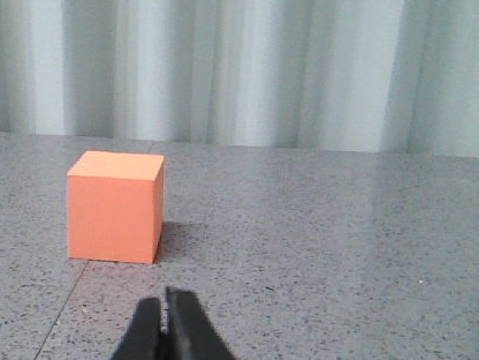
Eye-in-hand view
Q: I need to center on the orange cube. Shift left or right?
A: left
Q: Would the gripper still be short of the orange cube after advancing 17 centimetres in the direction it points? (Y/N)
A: Y
